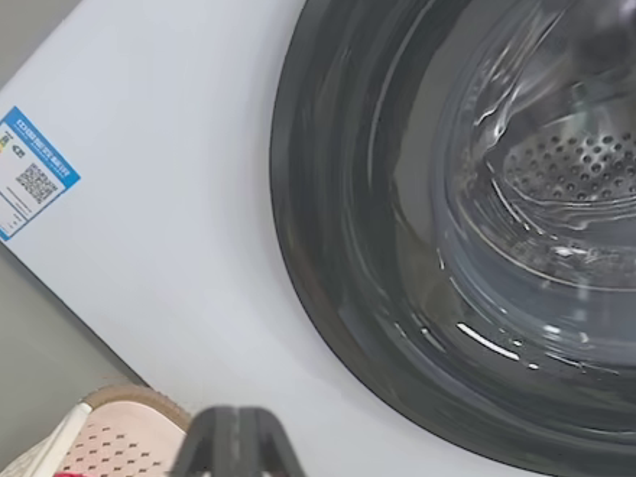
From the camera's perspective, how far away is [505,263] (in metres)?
0.557

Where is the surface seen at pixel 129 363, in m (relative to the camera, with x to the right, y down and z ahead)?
(-0.185, 0.121, 0.682)

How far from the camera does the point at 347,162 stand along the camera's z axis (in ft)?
1.623

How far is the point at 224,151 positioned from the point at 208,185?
0.033 meters

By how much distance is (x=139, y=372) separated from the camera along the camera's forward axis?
678mm

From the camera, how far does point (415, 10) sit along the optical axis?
44.9 centimetres

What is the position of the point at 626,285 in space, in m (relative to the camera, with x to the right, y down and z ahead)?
(0.233, 0.037, 0.561)

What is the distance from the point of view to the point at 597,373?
56.2 centimetres

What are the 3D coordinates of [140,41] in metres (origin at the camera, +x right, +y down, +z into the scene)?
(-0.121, -0.133, 0.506)

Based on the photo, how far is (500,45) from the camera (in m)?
0.484

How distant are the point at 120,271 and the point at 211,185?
13.2cm

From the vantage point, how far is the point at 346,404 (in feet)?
2.107

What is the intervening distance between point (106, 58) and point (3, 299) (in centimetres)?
24.9

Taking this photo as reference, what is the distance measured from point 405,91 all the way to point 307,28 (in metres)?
0.075

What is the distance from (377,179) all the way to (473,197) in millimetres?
77

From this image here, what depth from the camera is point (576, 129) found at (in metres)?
0.517

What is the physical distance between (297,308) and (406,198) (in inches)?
5.45

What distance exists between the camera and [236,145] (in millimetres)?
529
